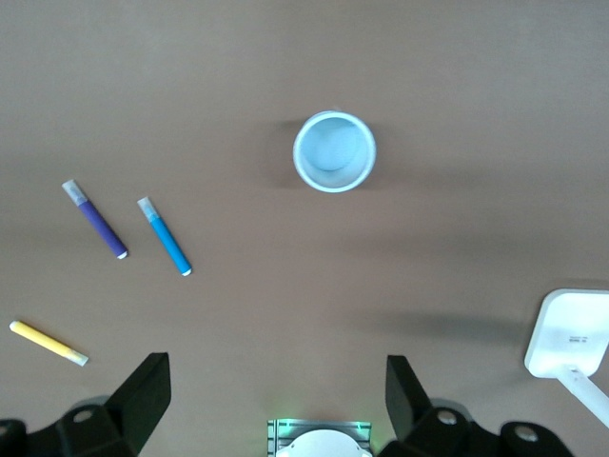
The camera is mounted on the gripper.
1. Estimate the distance between the camera and the spot at (275,429). Give it in mm.
700 mm
2. Report the depth value at the spot at (111,367). Give it in mm.
649 mm
3. Given 200 mm, is the spot at (435,69) nearer the camera than that?
no
4. At what distance from the camera does the spot at (359,390) appear? Give it in mm.
665 mm
5. Camera distance of the spot at (274,291)? Give it in mm.
591 mm
